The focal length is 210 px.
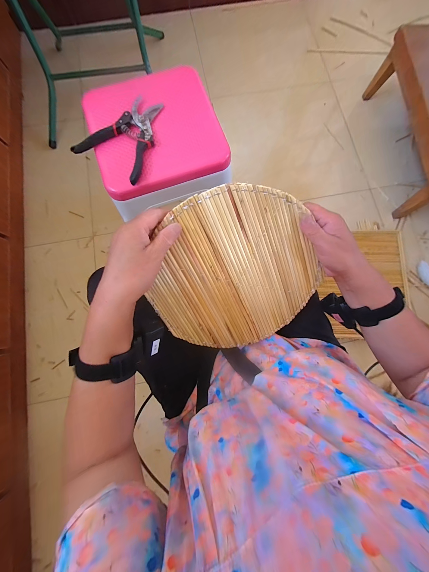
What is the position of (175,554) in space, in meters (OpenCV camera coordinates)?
(-0.031, 0.215, 0.171)

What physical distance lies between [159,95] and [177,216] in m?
0.35

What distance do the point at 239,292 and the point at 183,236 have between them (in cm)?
12.2

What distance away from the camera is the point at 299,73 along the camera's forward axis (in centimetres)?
96.8

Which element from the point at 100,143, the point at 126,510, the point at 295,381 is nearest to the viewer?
the point at 126,510

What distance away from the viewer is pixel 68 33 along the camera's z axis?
0.92m

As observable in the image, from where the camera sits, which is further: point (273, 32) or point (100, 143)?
point (273, 32)

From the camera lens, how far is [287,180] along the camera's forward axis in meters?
0.92

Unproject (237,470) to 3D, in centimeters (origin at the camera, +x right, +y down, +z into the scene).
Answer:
(2.3, 18.0, 20.8)

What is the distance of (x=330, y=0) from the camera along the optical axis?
1.02 meters

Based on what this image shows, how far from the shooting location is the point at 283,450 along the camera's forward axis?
0.634ft

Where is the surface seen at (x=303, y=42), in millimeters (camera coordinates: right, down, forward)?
(411, -1126, 987)

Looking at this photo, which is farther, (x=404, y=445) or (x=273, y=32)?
(x=273, y=32)

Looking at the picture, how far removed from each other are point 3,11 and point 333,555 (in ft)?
5.67

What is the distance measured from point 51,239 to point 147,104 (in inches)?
24.89

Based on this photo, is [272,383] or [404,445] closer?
[404,445]

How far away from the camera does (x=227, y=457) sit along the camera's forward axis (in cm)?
22.4

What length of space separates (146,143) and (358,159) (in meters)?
0.91

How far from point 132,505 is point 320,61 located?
1.56m

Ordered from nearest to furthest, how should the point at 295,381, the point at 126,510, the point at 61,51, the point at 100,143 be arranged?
the point at 126,510 < the point at 295,381 < the point at 100,143 < the point at 61,51

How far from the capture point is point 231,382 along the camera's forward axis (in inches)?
13.69

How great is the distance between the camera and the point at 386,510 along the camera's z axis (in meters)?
0.14

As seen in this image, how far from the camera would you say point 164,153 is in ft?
1.39
